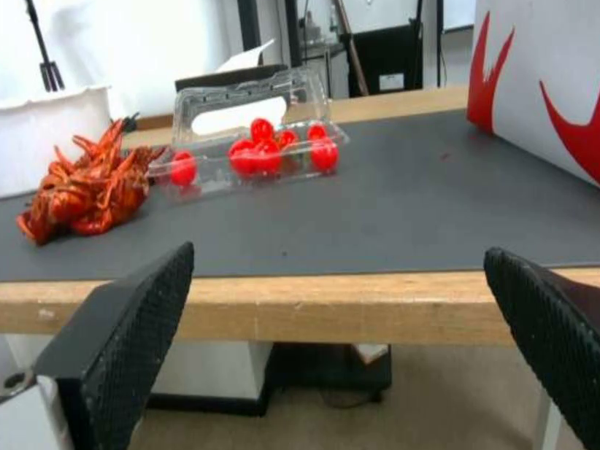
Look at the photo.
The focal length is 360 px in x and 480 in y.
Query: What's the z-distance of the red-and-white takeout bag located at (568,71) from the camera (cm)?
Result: Looks like 25.4 cm.
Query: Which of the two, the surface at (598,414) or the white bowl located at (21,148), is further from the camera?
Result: The farther one is the white bowl located at (21,148).
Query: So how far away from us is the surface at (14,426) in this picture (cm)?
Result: Around 6.1 cm.
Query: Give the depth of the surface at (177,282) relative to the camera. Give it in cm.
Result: Roughly 10.9 cm.
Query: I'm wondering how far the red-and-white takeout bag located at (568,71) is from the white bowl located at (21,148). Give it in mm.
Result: It's about 592 mm.
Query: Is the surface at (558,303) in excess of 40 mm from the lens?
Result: Yes
